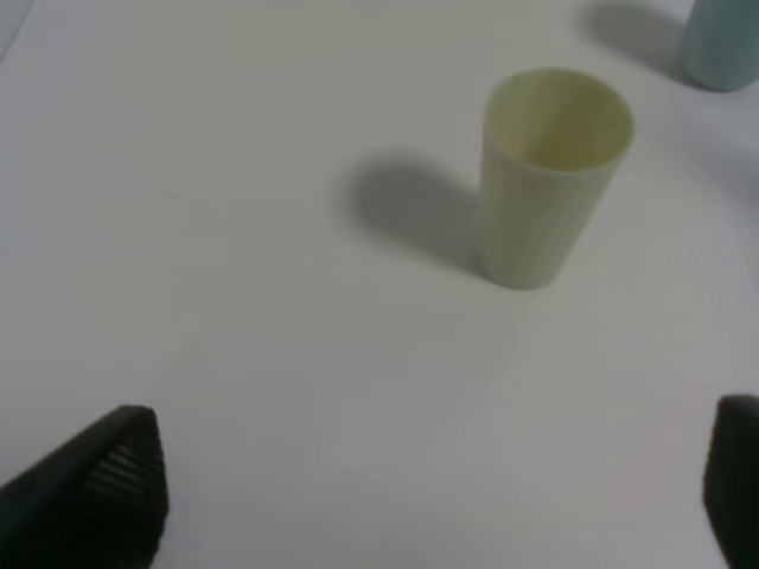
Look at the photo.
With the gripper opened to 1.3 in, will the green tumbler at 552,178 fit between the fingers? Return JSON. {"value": false}
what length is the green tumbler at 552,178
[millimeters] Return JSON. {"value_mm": 104}
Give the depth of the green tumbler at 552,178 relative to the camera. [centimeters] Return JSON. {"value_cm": 29.3}
